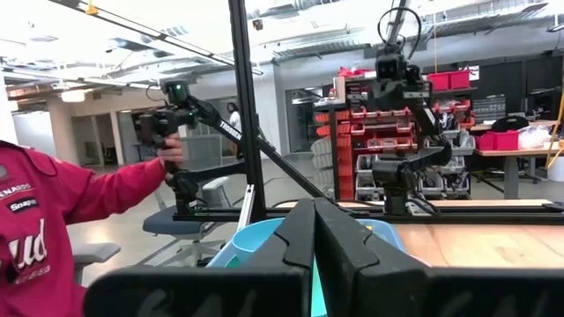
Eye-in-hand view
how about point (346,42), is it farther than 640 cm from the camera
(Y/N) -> N
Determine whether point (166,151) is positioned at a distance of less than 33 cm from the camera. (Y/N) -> N
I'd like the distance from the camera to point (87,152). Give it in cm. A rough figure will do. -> Approx. 542 cm
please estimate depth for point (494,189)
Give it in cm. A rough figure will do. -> Approx. 333 cm
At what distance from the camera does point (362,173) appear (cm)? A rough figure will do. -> Approx. 228 cm
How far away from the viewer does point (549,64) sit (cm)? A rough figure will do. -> Approx. 358 cm
